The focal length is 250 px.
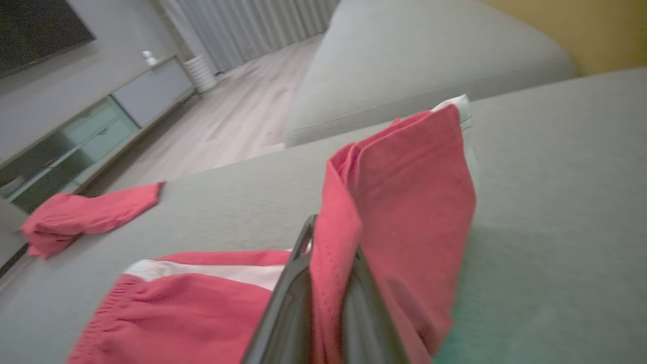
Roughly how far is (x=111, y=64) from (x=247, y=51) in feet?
5.636

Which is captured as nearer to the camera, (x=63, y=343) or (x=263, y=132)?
(x=63, y=343)

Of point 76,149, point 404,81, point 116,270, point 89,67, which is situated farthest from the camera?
point 89,67

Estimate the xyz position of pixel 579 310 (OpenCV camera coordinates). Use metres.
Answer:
(0.131, 0.056, 0.121)

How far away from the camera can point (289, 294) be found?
0.223ft

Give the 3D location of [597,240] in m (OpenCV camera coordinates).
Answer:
(0.162, 0.023, 0.139)

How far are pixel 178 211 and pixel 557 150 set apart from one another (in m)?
0.422

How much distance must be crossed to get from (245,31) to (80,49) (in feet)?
6.235

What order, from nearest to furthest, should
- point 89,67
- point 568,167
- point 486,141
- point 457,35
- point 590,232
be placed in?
point 590,232, point 568,167, point 486,141, point 457,35, point 89,67

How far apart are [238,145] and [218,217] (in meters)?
1.280

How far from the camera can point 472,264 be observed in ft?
0.507

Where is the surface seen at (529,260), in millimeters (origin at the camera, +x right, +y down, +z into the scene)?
(123, 35, 146)

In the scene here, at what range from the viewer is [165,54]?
273.1cm

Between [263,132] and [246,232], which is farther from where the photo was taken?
[263,132]

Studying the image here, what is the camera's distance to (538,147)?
0.204 m

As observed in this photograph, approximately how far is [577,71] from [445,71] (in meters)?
0.214

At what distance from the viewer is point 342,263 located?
7.2cm

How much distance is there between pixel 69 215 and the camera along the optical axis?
1.319ft

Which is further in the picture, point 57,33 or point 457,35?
point 57,33

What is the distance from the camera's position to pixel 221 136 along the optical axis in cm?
167.0

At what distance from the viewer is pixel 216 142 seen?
64.39 inches

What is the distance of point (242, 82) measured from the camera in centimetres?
270.7

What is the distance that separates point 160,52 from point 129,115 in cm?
120.7
